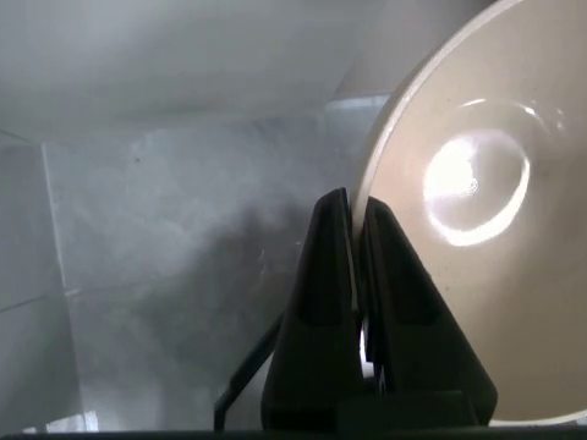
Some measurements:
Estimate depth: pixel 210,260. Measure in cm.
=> I'd estimate 66.2 centimetres.
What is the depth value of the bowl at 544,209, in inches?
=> It's 6.4 inches away.
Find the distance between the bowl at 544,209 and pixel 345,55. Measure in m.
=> I get 0.317 metres.
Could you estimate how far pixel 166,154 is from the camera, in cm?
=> Depth: 64.7 centimetres.
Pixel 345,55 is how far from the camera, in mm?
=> 425 millimetres, roughly.
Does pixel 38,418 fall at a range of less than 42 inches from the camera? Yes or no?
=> Yes.
